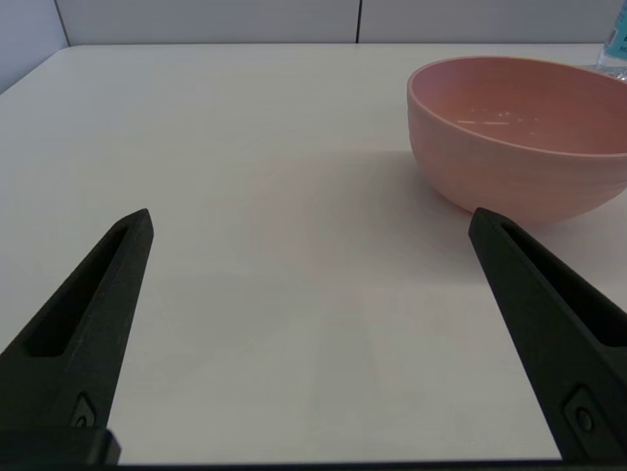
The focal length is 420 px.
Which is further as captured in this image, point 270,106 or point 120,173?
point 270,106

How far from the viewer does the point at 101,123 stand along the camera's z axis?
38.6 cm

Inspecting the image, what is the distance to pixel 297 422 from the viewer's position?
0.178m

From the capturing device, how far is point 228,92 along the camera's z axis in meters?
0.448

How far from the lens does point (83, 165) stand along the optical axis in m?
0.329

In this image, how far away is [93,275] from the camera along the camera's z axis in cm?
8.9

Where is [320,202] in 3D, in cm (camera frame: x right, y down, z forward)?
(0.4, -2.3, 30.1)

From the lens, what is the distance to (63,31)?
0.554 m

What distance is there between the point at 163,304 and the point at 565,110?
0.303 metres

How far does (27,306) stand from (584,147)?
370 millimetres

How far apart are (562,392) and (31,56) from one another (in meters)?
0.625

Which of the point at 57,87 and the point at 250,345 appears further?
the point at 57,87

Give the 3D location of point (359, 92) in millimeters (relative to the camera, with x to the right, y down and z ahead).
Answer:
(48, -152, 455)

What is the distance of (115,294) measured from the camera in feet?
0.289

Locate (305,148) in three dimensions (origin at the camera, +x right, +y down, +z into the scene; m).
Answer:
(-0.008, -0.073, 0.359)

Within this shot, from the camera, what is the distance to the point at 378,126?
1.298 feet

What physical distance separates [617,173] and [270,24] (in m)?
0.481

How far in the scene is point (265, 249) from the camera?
0.856ft

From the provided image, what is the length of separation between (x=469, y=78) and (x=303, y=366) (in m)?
0.246

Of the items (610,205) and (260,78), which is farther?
(260,78)

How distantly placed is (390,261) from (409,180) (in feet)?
0.306

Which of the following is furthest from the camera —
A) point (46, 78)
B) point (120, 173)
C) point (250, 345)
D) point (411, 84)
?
point (46, 78)

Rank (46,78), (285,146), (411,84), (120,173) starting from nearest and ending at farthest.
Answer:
(411,84) → (120,173) → (285,146) → (46,78)
